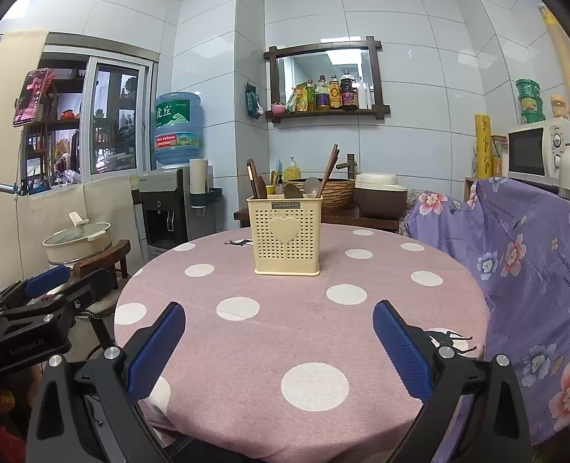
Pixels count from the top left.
> Guess how far point (174, 87) is from the lens. Tell me briefly.
Looks like 46.6 inches.
> For the spoon at (312, 187) and point (403, 304), whose distance to the camera is larger? Answer in a sentence.
The spoon at (312, 187) is farther.
> Calculate the distance from the spoon at (312, 187) to point (461, 212). Tell me briefly.
Estimated: 29.9 inches.
> Camera-to-point (461, 212) range? Tell me briefly.
About 31.0 inches.
